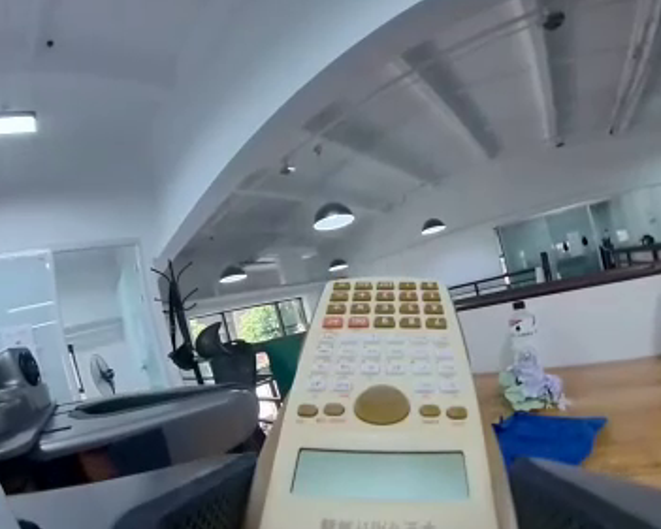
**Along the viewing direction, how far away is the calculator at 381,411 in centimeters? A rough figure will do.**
8 cm

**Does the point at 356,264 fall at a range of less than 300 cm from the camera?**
No

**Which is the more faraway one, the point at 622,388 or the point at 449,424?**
The point at 622,388

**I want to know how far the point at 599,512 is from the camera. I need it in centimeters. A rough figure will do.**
3 cm

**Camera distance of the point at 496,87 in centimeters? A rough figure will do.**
310 cm

